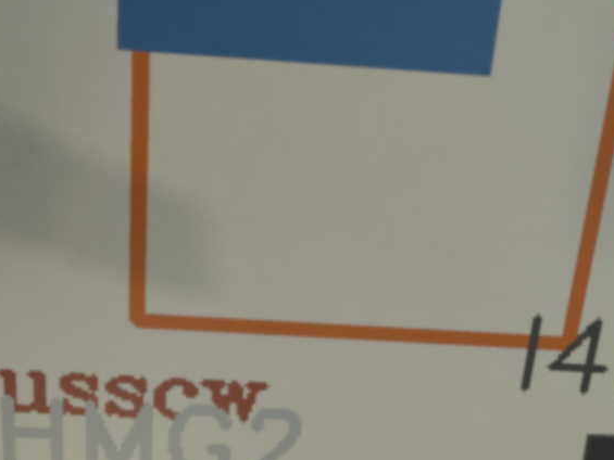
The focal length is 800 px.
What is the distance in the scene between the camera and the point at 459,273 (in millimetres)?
116

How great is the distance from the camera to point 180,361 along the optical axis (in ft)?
0.386

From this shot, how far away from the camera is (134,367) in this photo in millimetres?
117

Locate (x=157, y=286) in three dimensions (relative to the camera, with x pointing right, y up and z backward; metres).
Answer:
(-0.022, -0.008, -0.114)

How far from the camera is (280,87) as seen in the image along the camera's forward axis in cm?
10.6

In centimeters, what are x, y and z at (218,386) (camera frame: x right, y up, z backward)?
(-1.3, -2.4, -11.9)

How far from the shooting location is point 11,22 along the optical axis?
10.2 cm

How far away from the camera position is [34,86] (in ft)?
0.344

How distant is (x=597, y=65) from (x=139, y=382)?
0.079 m

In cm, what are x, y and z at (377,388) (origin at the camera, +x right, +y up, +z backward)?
(1.1, -2.4, -12.1)

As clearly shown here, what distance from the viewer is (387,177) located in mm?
111

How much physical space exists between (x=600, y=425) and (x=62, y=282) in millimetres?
84

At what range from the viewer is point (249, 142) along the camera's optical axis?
10.8 cm

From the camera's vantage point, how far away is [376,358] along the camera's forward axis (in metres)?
0.119
